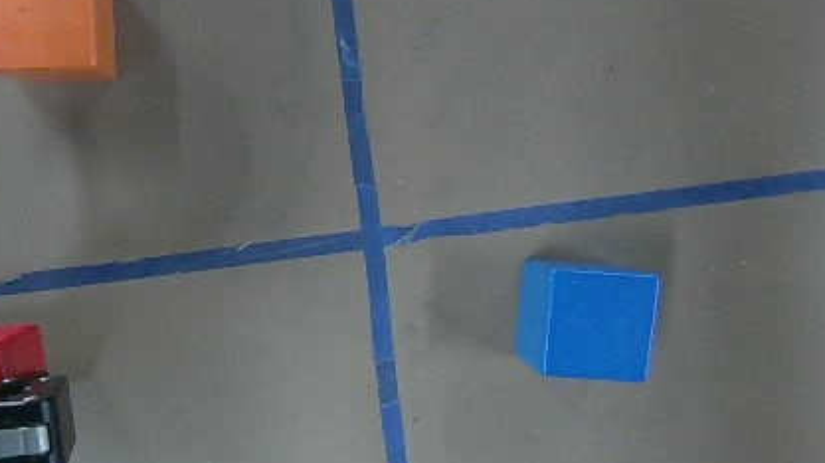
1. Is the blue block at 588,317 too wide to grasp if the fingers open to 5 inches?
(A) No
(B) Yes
(A) No
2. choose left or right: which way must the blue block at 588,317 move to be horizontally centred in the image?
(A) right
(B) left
(B) left
